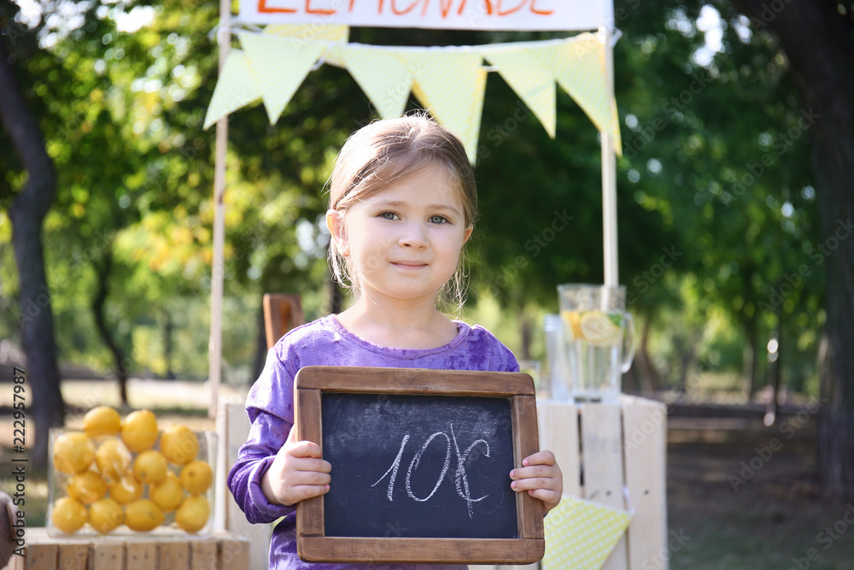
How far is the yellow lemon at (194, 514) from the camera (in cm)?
252.3
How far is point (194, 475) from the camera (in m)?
2.535
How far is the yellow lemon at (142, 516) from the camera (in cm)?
246.1
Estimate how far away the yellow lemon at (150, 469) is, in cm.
246.7
